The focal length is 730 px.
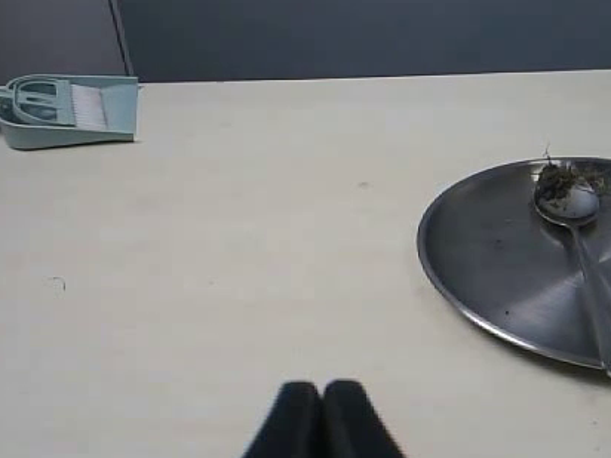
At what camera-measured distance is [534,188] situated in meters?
0.475

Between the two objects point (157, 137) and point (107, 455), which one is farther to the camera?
point (157, 137)

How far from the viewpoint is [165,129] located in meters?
0.620

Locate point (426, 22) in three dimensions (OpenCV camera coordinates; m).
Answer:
(0.150, -0.256, 0.915)

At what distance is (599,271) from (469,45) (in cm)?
57.0

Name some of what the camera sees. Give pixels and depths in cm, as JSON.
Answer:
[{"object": "spoon", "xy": [589, 269], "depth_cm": 41.4}]

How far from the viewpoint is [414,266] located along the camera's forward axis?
43.6 cm

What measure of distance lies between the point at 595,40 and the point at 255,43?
426 millimetres

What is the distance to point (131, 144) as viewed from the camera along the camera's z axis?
60.1 centimetres

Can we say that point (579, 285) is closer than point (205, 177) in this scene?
Yes

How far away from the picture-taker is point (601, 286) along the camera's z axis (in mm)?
402

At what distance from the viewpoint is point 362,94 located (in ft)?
2.147

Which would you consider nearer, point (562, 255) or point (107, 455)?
point (107, 455)

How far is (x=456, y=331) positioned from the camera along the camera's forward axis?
0.385m

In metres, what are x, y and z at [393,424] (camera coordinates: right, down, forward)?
(0.041, 0.090, 0.335)

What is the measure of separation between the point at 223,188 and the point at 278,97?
16.3 cm

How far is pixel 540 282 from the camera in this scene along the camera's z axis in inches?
16.14

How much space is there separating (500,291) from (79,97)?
43.0cm
